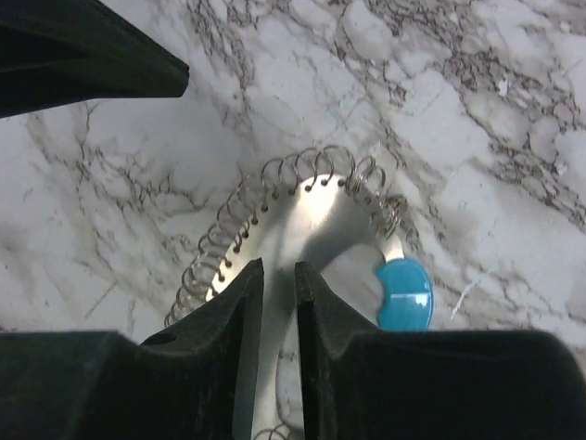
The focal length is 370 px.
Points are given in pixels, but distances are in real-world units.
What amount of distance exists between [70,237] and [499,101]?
0.268m

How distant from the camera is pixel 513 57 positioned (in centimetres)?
20.3

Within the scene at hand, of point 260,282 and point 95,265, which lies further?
point 95,265

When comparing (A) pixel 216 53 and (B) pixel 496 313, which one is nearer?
(B) pixel 496 313

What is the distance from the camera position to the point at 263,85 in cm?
21.8

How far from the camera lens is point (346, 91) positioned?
21.2cm

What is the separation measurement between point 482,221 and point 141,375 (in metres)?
0.206

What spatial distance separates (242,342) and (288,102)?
16.5 cm

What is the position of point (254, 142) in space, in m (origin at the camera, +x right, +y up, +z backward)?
(-0.023, 0.046, -0.217)

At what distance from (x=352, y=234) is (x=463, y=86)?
4.12 inches

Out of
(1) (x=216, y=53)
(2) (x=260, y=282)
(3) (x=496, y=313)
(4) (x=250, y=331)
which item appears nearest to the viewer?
(4) (x=250, y=331)

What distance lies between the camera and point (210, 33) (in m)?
0.222

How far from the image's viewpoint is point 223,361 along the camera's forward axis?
2.48 inches

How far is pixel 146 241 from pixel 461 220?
0.608 ft

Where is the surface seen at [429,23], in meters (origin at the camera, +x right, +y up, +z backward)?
(0.079, 0.113, -0.209)

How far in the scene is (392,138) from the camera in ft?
0.685

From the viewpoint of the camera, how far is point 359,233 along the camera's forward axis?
20.9 cm

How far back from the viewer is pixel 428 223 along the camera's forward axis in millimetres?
205

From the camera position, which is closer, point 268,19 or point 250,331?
point 250,331

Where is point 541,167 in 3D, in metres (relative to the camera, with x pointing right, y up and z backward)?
(0.138, 0.029, -0.200)

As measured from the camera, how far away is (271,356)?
212 mm

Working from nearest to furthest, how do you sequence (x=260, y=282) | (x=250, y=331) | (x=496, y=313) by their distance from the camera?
(x=250, y=331), (x=260, y=282), (x=496, y=313)

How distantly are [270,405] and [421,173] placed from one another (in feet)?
0.524
